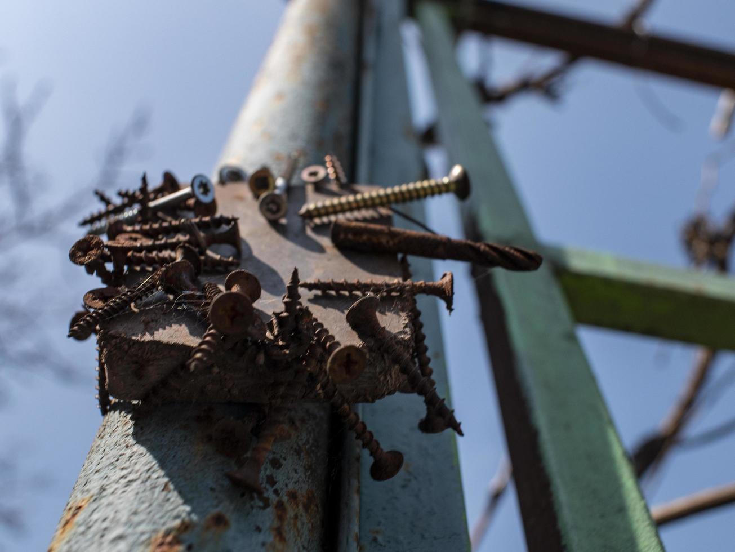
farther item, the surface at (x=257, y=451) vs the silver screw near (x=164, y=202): The silver screw near (x=164, y=202)
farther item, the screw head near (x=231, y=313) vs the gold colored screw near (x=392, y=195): The gold colored screw
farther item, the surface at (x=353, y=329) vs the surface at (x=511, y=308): The surface at (x=511, y=308)
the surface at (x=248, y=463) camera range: 20 cm
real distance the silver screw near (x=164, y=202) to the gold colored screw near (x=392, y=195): 6 cm
